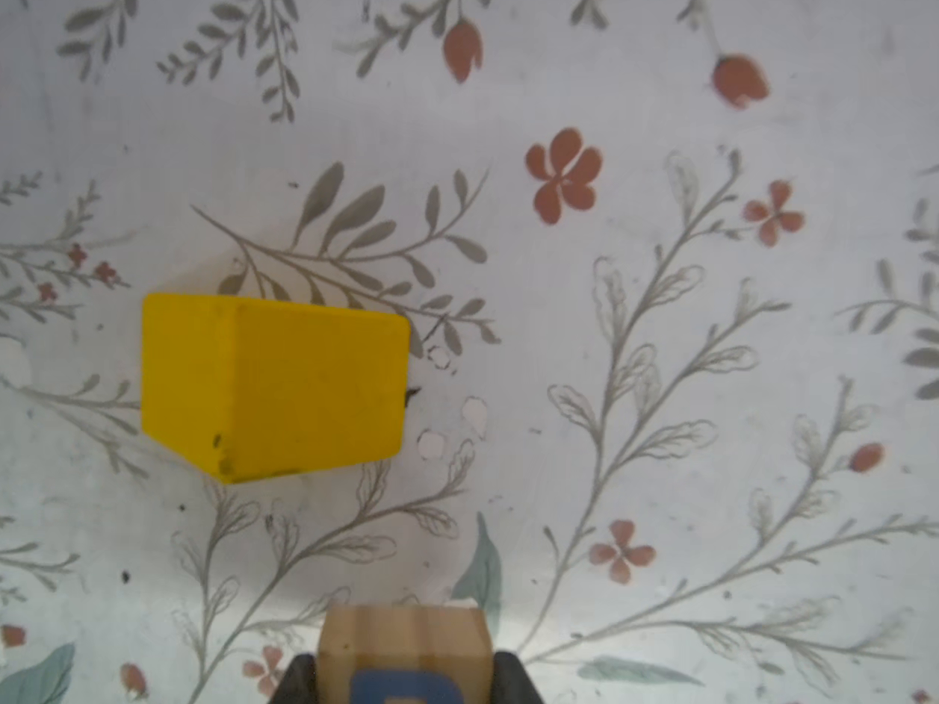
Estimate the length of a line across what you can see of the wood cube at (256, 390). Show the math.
Real size ≈ 5.5 cm
Opposite edges: (143, 383), (405, 401)
Size in pixels = sqrt((405 - 143)^2 + (401 - 383)^2) = 263 px
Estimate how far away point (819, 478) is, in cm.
11.4
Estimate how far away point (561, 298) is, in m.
0.109
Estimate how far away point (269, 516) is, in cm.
11.6
